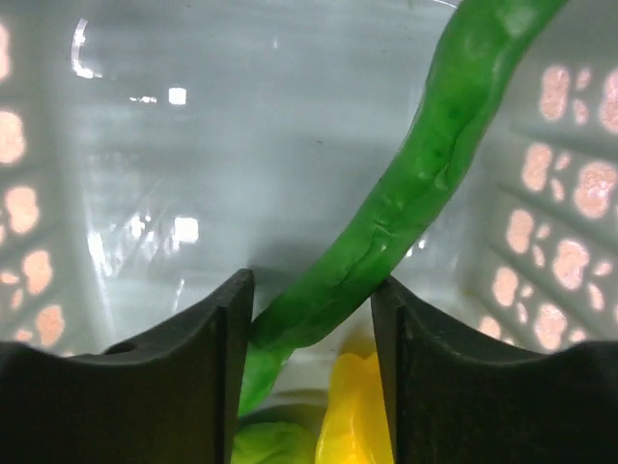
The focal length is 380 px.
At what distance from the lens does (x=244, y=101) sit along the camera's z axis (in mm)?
128

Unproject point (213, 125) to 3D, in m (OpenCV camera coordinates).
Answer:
(-0.035, -0.039, 0.131)

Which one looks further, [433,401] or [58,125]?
[58,125]

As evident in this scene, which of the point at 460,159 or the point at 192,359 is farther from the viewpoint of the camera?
the point at 460,159

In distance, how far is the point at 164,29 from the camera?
0.384 ft

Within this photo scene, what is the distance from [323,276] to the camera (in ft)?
0.40

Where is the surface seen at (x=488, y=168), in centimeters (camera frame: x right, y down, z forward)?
(6.8, -2.7, 14.8)

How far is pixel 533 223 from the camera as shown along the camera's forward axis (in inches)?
6.27

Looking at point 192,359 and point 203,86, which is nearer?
point 192,359

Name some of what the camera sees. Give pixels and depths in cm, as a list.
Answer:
- yellow fruit [357,425]: 13.5 cm
- thin green chili [406,193]: 10.7 cm

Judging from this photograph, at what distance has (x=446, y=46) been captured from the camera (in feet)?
0.31

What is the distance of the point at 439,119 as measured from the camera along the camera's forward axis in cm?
9.9

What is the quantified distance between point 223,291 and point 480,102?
0.09m

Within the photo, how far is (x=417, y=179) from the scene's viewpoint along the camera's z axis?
0.344 feet

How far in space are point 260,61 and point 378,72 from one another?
0.04 meters

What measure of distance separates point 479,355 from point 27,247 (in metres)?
0.16

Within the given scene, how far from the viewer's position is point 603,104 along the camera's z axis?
0.14m

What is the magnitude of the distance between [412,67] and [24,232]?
5.98 inches
